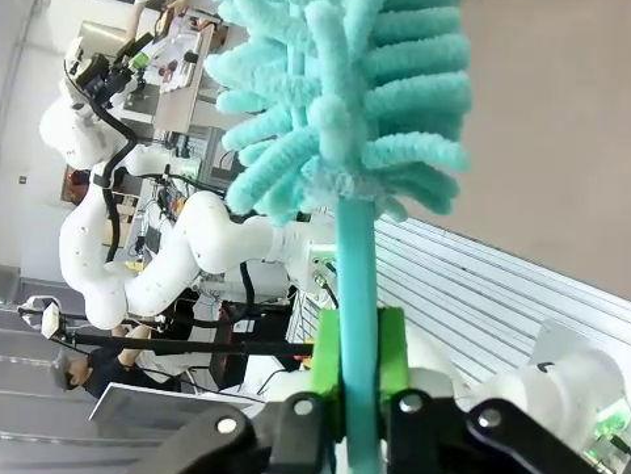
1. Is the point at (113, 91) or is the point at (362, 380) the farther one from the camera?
The point at (113, 91).
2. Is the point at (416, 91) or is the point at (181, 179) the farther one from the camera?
The point at (181, 179).
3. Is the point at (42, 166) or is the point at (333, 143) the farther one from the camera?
The point at (42, 166).
